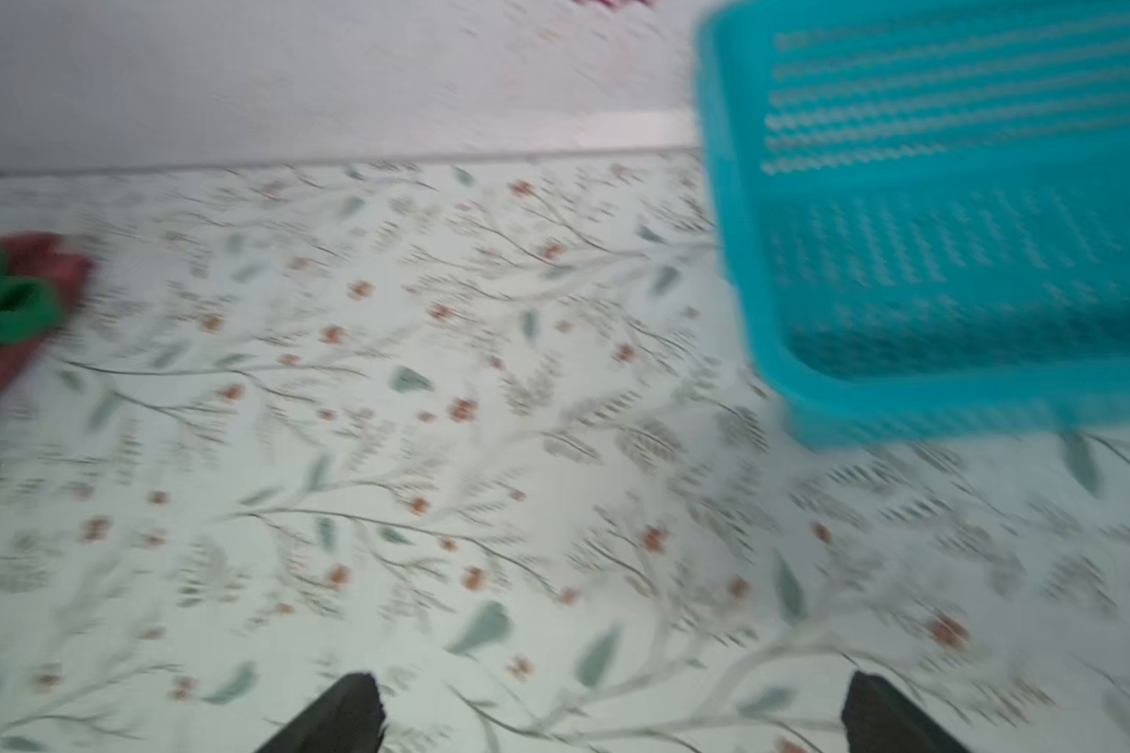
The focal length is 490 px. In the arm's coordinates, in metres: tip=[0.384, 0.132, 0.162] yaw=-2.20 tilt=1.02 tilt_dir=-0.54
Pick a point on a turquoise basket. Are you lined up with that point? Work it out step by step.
Turquoise basket: at (1015, 192)
Going straight down, the gripper lands at: (660, 725)
Error right in the image ≈ 0.256 m
Error up in the image ≈ 0.285 m
Image right, in the arm's axes = (cos(yaw), sin(yaw)) = (cos(-2.20), sin(-2.20)) = (-0.589, -0.808)
Image up, in the arm's axes = (-sin(yaw), cos(yaw)) = (0.808, -0.589)
Move = error right × image right + error up × image up = 0.256 × (-0.589, -0.808) + 0.285 × (0.808, -0.589) = (0.079, -0.375) m
New position = tip + move = (0.384, 0.132) + (0.079, -0.375) = (0.463, -0.243) m
Length of the move = √(0.079² + (-0.375)²) = 0.383 m
Lined up (within 0.02 m)? 0.383 ≥ 0.02, so no
